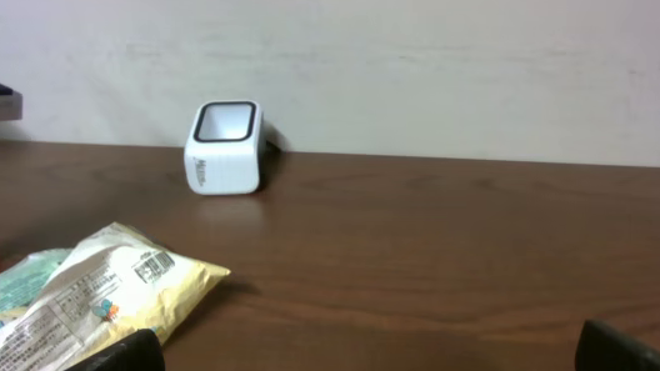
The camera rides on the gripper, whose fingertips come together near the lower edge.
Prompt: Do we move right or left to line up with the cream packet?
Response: The cream packet? left.

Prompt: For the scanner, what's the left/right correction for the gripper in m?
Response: 0.163 m left.

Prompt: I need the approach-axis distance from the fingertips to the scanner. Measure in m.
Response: The scanner: 0.392 m.

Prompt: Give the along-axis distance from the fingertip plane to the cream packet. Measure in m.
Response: About 0.170 m along the axis.

